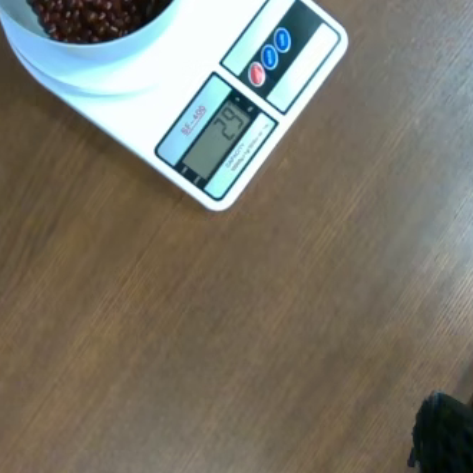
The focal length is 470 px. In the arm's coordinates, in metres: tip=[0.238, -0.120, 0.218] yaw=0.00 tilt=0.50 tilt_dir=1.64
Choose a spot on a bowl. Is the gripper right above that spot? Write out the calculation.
Bowl: pixel (25, 32)
Going straight down, the gripper lands at: (215, 314)
Error right in the picture ≈ -0.101 m
Error up in the picture ≈ 0.154 m
Picture right, in the arm's axes = (cos(yaw), sin(yaw)) = (cos(0.00), sin(0.00)) = (1.000, 0.000)
Picture up, in the arm's axes = (-sin(yaw), cos(yaw)) = (0.000, 1.000)
Move = error right × picture right + error up × picture up = -0.101 × (1.000, 0.000) + 0.154 × (0.000, 1.000) = (-0.101, 0.154) m
New position = tip + move = (0.238, -0.120) + (-0.101, 0.154) = (0.137, 0.034) m
Length of the move = √((-0.101)² + 0.154²) = 0.184 m
Lined up (within 0.02 m)? 0.184 ≥ 0.02, so no
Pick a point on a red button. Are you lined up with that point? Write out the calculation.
Red button: pixel (257, 72)
Going straight down, the gripper lands at: (215, 314)
Error right in the picture ≈ 0.027 m
Error up in the picture ≈ 0.163 m
Picture right, in the arm's axes = (cos(yaw), sin(yaw)) = (cos(0.00), sin(0.00)) = (1.000, 0.000)
Picture up, in the arm's axes = (-sin(yaw), cos(yaw)) = (0.000, 1.000)
Move = error right × picture right + error up × picture up = 0.027 × (1.000, 0.000) + 0.163 × (0.000, 1.000) = (0.027, 0.163) m
New position = tip + move = (0.238, -0.120) + (0.027, 0.163) = (0.265, 0.043) m
Length of the move = √(0.027² + 0.163²) = 0.165 m
Lined up (within 0.02 m)? 0.165 ≥ 0.02, so no
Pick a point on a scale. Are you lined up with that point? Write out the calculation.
Scale: pixel (199, 101)
Going straight down, the gripper lands at: (215, 314)
Error right in the picture ≈ -0.011 m
Error up in the picture ≈ 0.142 m
Picture right, in the arm's axes = (cos(yaw), sin(yaw)) = (cos(0.00), sin(0.00)) = (1.000, 0.000)
Picture up, in the arm's axes = (-sin(yaw), cos(yaw)) = (0.000, 1.000)
Move = error right × picture right + error up × picture up = -0.011 × (1.000, 0.000) + 0.142 × (0.000, 1.000) = (-0.011, 0.142) m
New position = tip + move = (0.238, -0.120) + (-0.011, 0.142) = (0.227, 0.022) m
Length of the move = √((-0.011)² + 0.142²) = 0.142 m
Lined up (within 0.02 m)? 0.142 ≥ 0.02, so no
